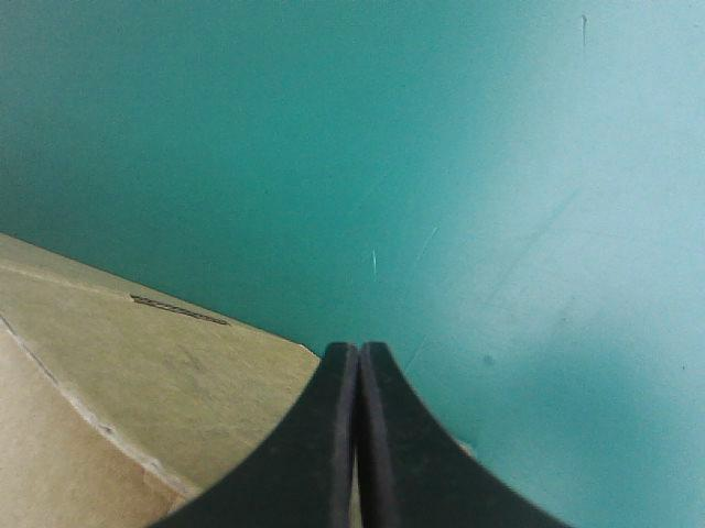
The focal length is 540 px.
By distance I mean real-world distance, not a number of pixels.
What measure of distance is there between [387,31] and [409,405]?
0.856ft

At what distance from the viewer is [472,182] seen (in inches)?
10.74

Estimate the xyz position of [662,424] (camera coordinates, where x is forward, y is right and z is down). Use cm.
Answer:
(22.4, 12.7, 7.6)

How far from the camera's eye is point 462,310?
264mm

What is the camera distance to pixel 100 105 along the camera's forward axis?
39.0 cm

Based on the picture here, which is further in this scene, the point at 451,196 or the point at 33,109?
the point at 33,109

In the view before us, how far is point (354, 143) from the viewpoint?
0.304m

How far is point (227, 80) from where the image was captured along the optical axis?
34.8cm

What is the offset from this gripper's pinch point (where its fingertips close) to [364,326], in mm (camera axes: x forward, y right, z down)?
(160, 5, 13)

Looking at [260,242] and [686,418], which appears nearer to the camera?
[686,418]

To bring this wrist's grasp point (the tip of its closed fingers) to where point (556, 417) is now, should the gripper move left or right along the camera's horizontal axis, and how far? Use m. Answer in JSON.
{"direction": "right", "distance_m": 0.088}

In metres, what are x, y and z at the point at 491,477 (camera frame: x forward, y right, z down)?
(0.071, 0.018, 0.031)

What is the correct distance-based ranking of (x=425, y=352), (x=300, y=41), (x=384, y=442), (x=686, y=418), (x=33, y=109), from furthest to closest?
(x=33, y=109)
(x=300, y=41)
(x=425, y=352)
(x=686, y=418)
(x=384, y=442)

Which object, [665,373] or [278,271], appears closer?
[665,373]

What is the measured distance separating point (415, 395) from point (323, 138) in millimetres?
235

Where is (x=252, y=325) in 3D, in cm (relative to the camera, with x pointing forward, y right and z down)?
(30.8, -5.6, 4.9)

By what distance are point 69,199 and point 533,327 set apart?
31.9cm

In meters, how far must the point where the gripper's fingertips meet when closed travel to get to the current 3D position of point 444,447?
0.045

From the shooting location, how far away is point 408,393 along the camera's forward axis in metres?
0.095

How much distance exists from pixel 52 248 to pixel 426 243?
0.269 meters

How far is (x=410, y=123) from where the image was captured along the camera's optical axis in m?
0.292

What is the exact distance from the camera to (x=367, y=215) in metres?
0.293

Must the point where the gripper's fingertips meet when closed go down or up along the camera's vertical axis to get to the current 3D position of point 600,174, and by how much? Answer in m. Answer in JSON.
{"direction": "up", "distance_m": 0.061}

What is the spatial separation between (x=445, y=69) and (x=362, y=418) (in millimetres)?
232

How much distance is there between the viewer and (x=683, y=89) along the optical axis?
242 mm

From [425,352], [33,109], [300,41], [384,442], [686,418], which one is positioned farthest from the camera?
[33,109]

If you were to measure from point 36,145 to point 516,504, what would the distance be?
440 millimetres
